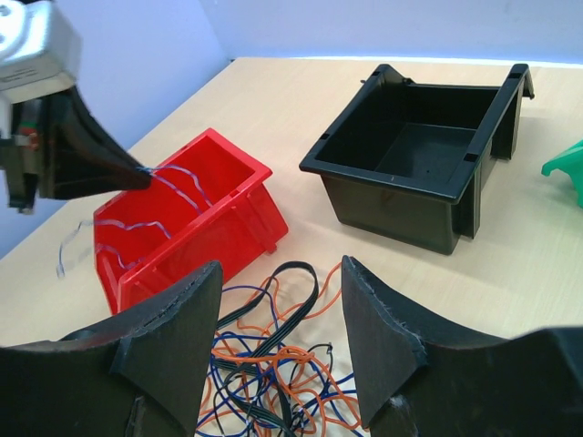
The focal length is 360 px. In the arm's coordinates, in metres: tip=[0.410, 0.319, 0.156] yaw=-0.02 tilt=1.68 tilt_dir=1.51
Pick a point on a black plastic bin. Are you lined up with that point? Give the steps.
Black plastic bin: pixel (404, 161)
Spot straight below the gripper: (353, 387)
Error right in the image ≈ 0.078 m
Error up in the image ≈ 0.197 m
Image right, in the arm's axes = (cos(yaw), sin(yaw)) = (cos(-0.02), sin(-0.02)) = (1.000, -0.020)
Image up, in the arm's axes = (-sin(yaw), cos(yaw)) = (0.020, 1.000)
Move = error right · image right + error up · image up = 0.078 · (1.000, -0.020) + 0.197 · (0.020, 1.000) = (0.082, 0.195) m
Target = tip + move = (0.410, 0.319) + (0.082, 0.195) = (0.492, 0.514) m
Distance to move = √(0.082² + 0.195²) = 0.212 m
Lined up (within 0.02 m)? 0.212 ≥ 0.02, so no
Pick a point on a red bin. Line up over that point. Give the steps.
Red bin: pixel (241, 227)
Spot straight below the gripper: (353, 387)
Error right in the image ≈ -0.064 m
Error up in the image ≈ 0.116 m
Image right, in the arm's axes = (cos(yaw), sin(yaw)) = (cos(-0.02), sin(-0.02)) = (1.000, -0.020)
Image up, in the arm's axes = (-sin(yaw), cos(yaw)) = (0.020, 1.000)
Move = error right · image right + error up · image up = -0.064 · (1.000, -0.020) + 0.116 · (0.020, 1.000) = (-0.062, 0.117) m
Target = tip + move = (0.410, 0.319) + (-0.062, 0.117) = (0.348, 0.436) m
Distance to move = √((-0.062)² + 0.117²) = 0.132 m
Lined up before the move (within 0.02 m)? 0.132 ≥ 0.02, so no
